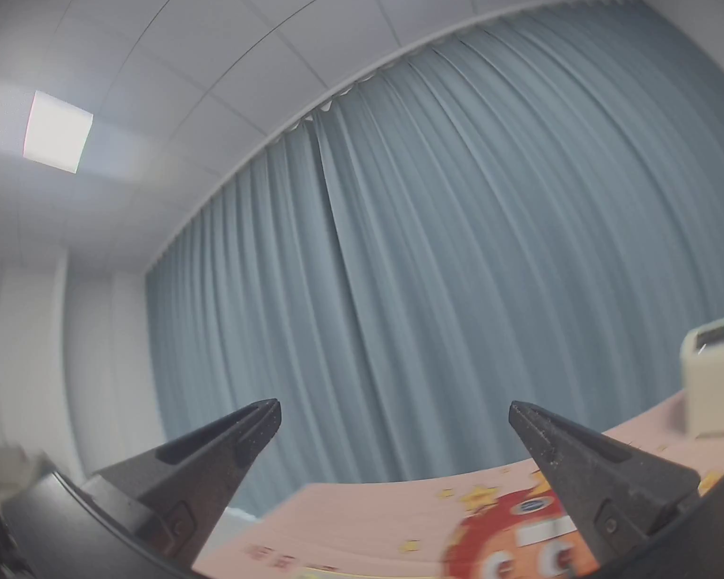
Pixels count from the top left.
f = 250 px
Q: Need the closer of the spot at pixel x=257, y=337 and the spot at pixel x=415, y=356 to the camera.
A: spot at pixel x=415, y=356
Q: Give the depth of the spot at pixel x=433, y=213 relative to the camera. (Unit: centimetres)
A: 106.6
Q: Okay, how far behind the spot at pixel x=435, y=149 does the spot at pixel x=192, y=284 sit, in centimetres?
A: 98.9
Q: Is the spot at pixel x=437, y=153 farther from the camera than the spot at pixel x=608, y=214?
A: Yes.
Q: Judging from the image, how far is the spot at pixel x=608, y=214 from the spot at pixel x=192, y=284, in centimetres?
A: 296.1
